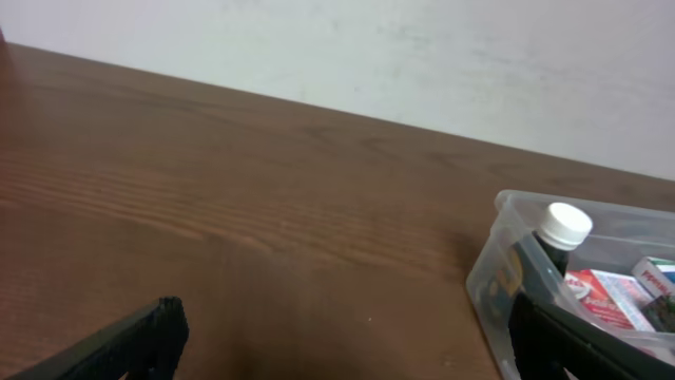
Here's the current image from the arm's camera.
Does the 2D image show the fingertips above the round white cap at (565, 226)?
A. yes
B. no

B

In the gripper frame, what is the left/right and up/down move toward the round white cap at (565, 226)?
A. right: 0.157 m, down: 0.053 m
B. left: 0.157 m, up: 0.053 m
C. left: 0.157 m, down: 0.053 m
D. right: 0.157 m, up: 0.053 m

A

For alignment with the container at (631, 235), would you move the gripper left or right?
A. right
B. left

A

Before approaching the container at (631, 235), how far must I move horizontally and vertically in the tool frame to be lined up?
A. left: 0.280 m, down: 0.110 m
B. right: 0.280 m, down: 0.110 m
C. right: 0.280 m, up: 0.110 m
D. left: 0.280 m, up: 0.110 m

B

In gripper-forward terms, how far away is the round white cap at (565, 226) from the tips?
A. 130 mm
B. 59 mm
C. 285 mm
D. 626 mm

A

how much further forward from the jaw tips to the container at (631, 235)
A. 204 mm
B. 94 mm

A

